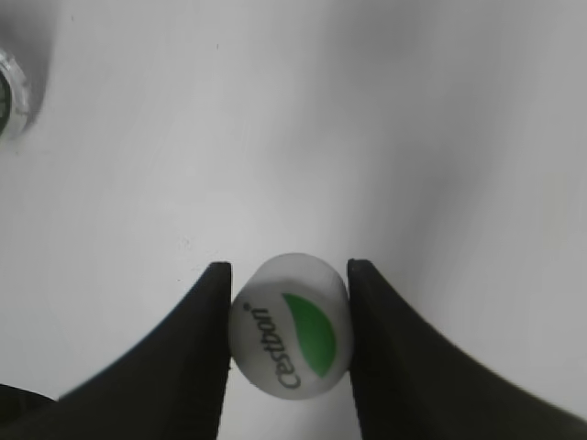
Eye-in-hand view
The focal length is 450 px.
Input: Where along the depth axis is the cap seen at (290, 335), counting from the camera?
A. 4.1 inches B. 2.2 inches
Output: A
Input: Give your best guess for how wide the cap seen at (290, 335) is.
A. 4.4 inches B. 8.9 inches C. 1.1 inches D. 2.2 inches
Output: C
